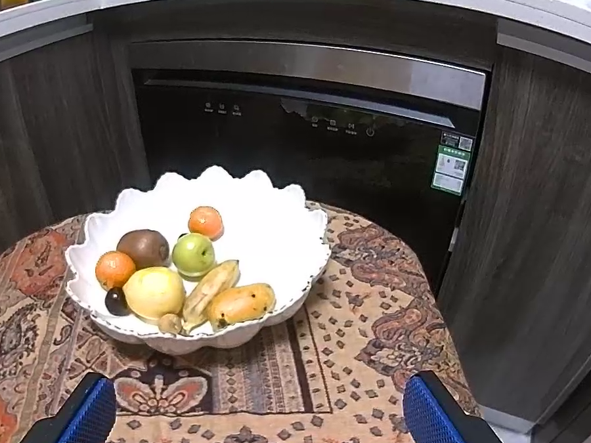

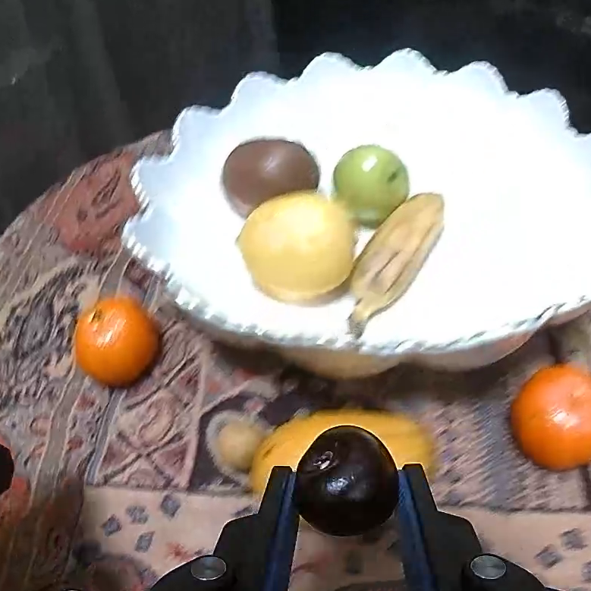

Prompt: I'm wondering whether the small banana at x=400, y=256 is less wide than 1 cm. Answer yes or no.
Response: No

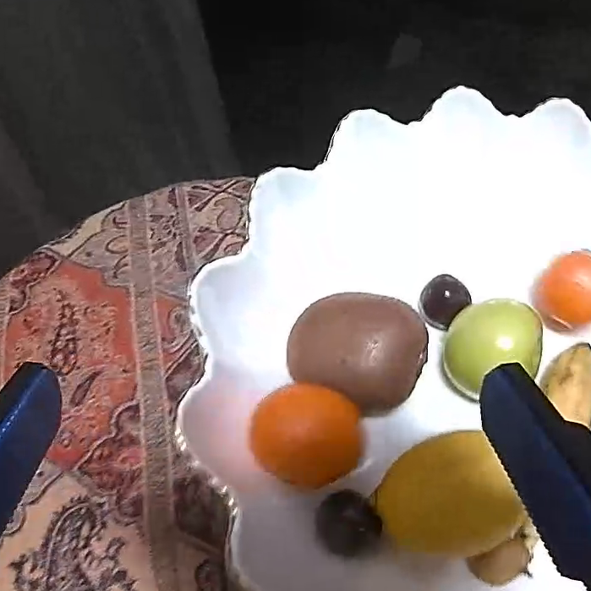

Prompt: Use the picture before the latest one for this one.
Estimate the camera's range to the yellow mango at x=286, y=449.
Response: 17.8 cm

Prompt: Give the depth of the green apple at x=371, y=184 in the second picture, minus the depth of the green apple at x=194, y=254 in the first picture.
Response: -18.2 cm

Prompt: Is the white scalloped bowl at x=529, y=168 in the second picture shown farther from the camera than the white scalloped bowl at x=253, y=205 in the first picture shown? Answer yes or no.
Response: No

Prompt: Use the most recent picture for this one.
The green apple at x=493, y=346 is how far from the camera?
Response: 20.3 cm

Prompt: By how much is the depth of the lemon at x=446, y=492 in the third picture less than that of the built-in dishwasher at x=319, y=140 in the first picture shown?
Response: 41.7 cm

